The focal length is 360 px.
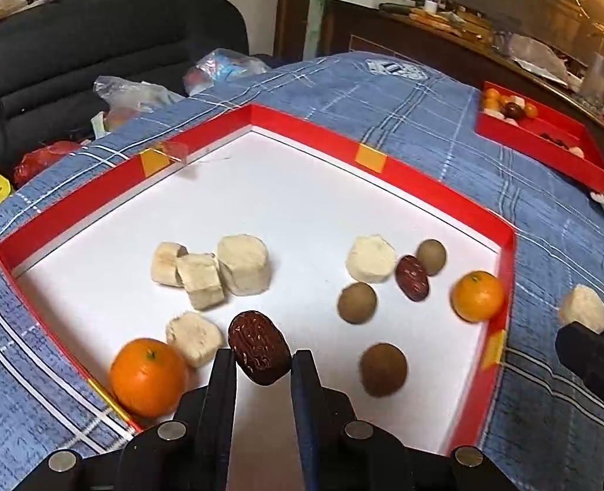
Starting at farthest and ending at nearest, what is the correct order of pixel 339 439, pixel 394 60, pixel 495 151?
1. pixel 394 60
2. pixel 495 151
3. pixel 339 439

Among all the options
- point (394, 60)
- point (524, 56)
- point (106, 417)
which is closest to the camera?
point (106, 417)

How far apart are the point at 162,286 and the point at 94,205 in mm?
84

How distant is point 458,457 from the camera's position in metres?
0.067

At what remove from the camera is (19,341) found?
143mm

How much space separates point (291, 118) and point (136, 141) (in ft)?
0.461

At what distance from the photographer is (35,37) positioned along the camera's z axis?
673 millimetres

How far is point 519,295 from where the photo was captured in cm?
24.4

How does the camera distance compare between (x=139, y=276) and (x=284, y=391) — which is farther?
(x=139, y=276)

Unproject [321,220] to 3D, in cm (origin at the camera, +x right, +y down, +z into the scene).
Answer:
(1.4, -1.8, 25.4)

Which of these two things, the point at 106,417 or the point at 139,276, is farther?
the point at 139,276

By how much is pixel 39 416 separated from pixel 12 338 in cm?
5.2

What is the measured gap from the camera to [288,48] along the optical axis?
1.324m

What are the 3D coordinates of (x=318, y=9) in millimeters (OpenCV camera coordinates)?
(97, -950, 1223)

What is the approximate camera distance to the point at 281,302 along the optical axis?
0.195m

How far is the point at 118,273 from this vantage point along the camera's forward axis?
19.0 cm

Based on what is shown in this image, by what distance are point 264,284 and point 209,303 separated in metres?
0.033

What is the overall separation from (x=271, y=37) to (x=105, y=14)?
0.810 m

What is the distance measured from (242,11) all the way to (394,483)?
1626mm

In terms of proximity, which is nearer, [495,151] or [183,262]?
[183,262]

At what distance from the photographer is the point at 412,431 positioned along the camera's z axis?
0.154 m

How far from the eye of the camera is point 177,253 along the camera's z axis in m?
0.179

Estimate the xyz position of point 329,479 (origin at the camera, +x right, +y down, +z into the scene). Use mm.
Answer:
(7, 50, 67)
